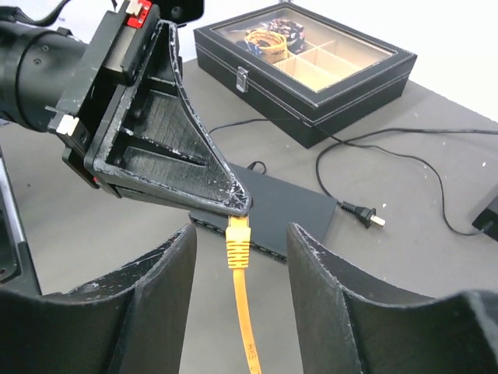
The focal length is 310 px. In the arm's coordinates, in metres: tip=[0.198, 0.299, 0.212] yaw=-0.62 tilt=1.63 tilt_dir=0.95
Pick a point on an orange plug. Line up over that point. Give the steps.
Orange plug: at (237, 234)
Going straight down, the gripper lands at: (242, 257)
Offset right in the image ≈ -0.003 m
Offset up in the image ≈ 0.010 m
Image right, in the arm's axes = (cos(yaw), sin(yaw)) = (cos(-0.62), sin(-0.62)) = (0.814, -0.581)
Image up, in the arm's axes = (-sin(yaw), cos(yaw)) = (0.581, 0.814)
Move = offset right · image right + offset up · image up = -0.003 · (0.814, -0.581) + 0.010 · (0.581, 0.814) = (0.003, 0.010) m
Goal = tip + move = (0.198, 0.299) + (0.003, 0.010) = (0.201, 0.309) m
Length of the move = √(0.003² + 0.010²) = 0.010 m
Lined up before the move (within 0.02 m)? 0.010 < 0.02, so yes
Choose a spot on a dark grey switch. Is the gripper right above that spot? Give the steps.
Dark grey switch: at (292, 206)
Going straight down, the gripper lands at: (242, 257)
Offset right in the image ≈ 0.057 m
Offset up in the image ≈ 0.156 m
Image right, in the arm's axes = (cos(yaw), sin(yaw)) = (cos(-0.62), sin(-0.62)) = (0.814, -0.581)
Image up, in the arm's axes = (-sin(yaw), cos(yaw)) = (0.581, 0.814)
Move = offset right · image right + offset up · image up = 0.057 · (0.814, -0.581) + 0.156 · (0.581, 0.814) = (0.137, 0.094) m
Goal = tip + move = (0.198, 0.299) + (0.137, 0.094) = (0.335, 0.393) m
Length of the move = √(0.137² + 0.094²) = 0.166 m
Lined up (within 0.02 m)? 0.166 ≥ 0.02, so no
